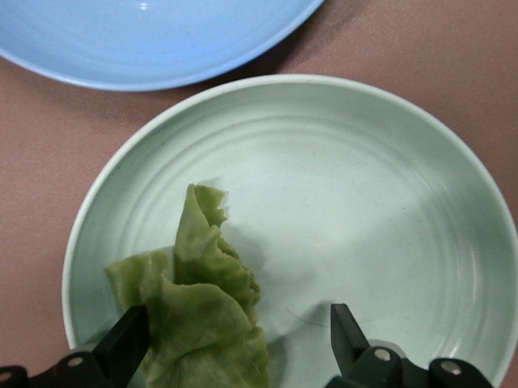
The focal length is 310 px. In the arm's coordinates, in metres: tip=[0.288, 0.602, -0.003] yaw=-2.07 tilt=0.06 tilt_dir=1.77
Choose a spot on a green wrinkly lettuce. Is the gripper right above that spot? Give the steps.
Green wrinkly lettuce: at (198, 310)
Going straight down, the gripper lands at: (240, 309)
Offset right in the image ≈ -0.013 m
Offset up in the image ≈ 0.018 m
Image right, in the arm's axes = (cos(yaw), sin(yaw)) = (cos(-2.07), sin(-2.07)) = (-0.479, -0.878)
Image up, in the arm's axes = (-sin(yaw), cos(yaw)) = (0.878, -0.479)
Move = offset right × image right + offset up × image up = -0.013 × (-0.479, -0.878) + 0.018 × (0.878, -0.479) = (0.022, 0.003) m
Target = tip + move = (0.288, 0.602) + (0.022, 0.003) = (0.310, 0.605) m
Distance to move = √(0.022² + 0.003²) = 0.022 m
Lined up (within 0.02 m)? 0.022 ≥ 0.02, so no
